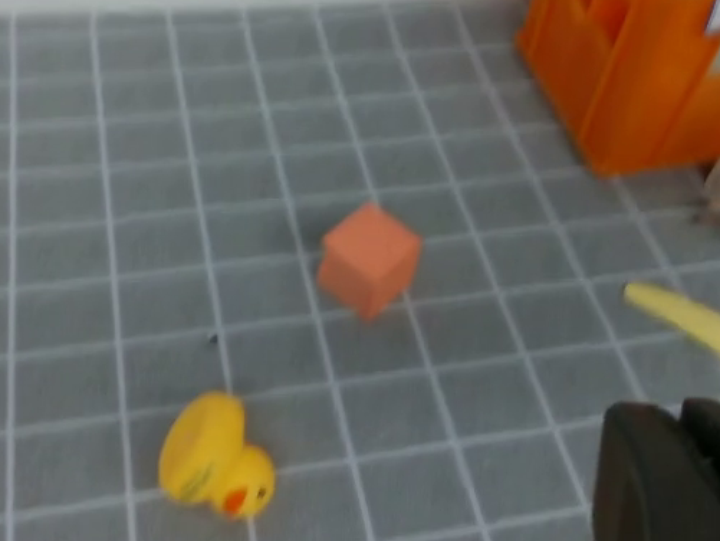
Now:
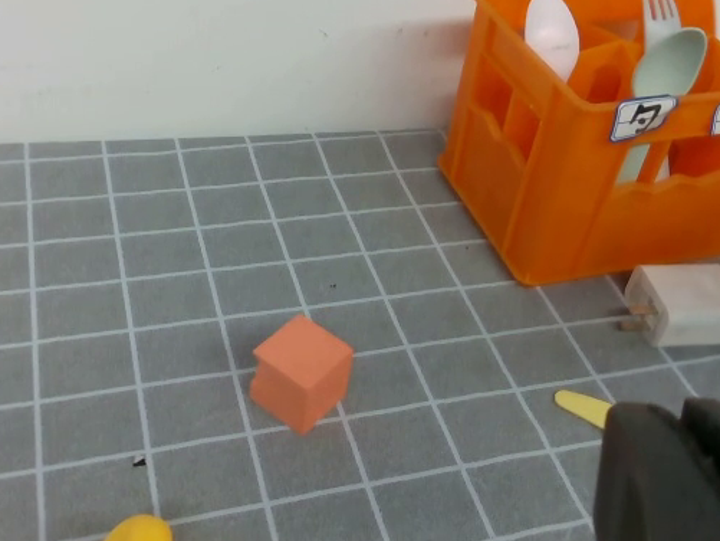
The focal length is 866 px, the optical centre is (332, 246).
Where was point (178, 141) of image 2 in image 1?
[245, 12]
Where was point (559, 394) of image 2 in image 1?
[629, 287]
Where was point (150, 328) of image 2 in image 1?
[219, 208]
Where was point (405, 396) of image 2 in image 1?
[472, 284]
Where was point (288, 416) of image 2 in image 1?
[355, 301]
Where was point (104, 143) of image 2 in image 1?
[169, 13]
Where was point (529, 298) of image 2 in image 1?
[605, 186]
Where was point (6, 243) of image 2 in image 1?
[76, 119]
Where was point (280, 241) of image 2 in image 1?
[349, 121]
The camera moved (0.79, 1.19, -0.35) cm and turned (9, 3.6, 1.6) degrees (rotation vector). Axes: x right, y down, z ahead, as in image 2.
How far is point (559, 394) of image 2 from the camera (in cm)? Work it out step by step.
Match in image 1: (629, 287)
Lens distortion: small
Corrected for the turn = (629, 287) rotated by (-9, -3.6, -1.6) degrees = (577, 416)
Disparity in y = 416 - 394 = 22 px
Pixels from centre = 416 - 246 = 170 px
Depth = (focal length · move down - pixels from centre · move ahead) / disparity = (866 · 1.19 - 170 · (-0.35)) / 22 = (1030.54 - (-59.5)) / 22 = 1090.04 / 22 = 49.5 cm
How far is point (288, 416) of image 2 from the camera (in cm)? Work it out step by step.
Match in image 1: (355, 301)
Lens distortion: small
Corrected for the turn = (355, 301) rotated by (-9, -3.6, -1.6) degrees = (304, 440)
Disparity in y = 440 - 416 = 24 px
Pixels from centre = 440 - 246 = 194 px
Depth = (focal length · move down - pixels from centre · move ahead) / disparity = (866 · 1.19 - 194 · (-0.35)) / 24 = (1030.54 - (-67.9)) / 24 = 1098.44 / 24 = 45.8 cm
